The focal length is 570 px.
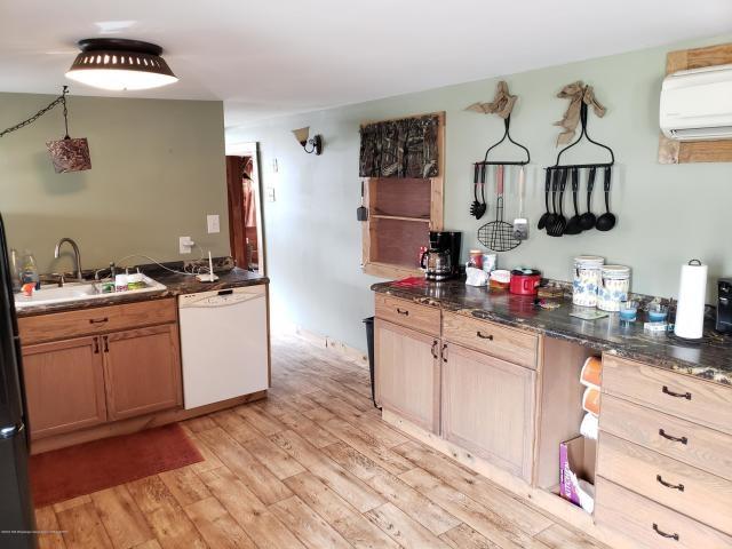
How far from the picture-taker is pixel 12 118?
3.41 metres

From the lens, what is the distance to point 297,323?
5.41m

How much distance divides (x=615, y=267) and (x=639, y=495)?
1050 mm

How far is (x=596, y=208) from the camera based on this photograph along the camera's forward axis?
2.84 meters

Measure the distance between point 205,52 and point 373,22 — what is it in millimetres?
853

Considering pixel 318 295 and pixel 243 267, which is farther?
pixel 243 267

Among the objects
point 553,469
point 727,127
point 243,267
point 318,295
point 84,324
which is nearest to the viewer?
point 727,127

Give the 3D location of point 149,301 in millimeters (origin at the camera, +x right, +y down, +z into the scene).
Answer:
(-1256, 156, 3309)

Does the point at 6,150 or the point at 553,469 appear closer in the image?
the point at 553,469

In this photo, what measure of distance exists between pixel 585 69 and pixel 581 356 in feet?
4.57

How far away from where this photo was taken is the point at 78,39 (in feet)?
7.47

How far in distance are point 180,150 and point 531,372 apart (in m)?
2.80

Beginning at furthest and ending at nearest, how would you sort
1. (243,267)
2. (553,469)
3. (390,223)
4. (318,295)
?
(243,267), (318,295), (390,223), (553,469)

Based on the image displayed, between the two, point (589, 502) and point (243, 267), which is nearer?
point (589, 502)

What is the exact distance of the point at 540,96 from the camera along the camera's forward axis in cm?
302

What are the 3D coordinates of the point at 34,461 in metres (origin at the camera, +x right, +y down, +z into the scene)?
(-1.78, 1.01, 3.08)

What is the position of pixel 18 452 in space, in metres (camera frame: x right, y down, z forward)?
(-0.79, 0.41, 1.31)

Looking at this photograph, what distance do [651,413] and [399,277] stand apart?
2215mm

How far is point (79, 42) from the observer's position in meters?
2.31

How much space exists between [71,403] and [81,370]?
19cm

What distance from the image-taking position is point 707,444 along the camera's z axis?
1.95 metres

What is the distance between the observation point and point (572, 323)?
8.17 ft

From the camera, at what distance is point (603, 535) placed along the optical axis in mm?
2373
